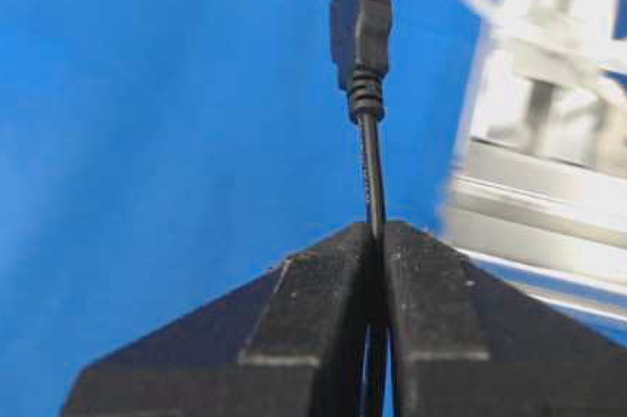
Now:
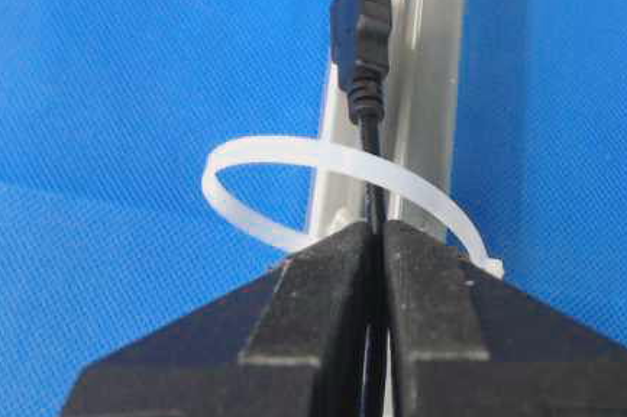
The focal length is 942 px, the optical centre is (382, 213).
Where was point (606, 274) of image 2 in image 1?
out of view
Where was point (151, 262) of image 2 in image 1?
hidden
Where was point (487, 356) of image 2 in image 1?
on the gripper
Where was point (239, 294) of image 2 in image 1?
on the gripper
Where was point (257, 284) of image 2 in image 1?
on the gripper
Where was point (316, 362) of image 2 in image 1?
on the gripper
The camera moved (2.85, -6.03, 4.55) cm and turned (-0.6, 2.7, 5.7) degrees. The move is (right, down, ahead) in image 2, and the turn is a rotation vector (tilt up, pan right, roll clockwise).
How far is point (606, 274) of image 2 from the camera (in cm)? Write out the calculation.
Same point in image 1: out of view, so can't triangulate
Estimated depth ≈ 23.6 cm
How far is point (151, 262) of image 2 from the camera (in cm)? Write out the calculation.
Same point in image 1: hidden, so can't triangulate
Estimated depth ≈ 22.3 cm
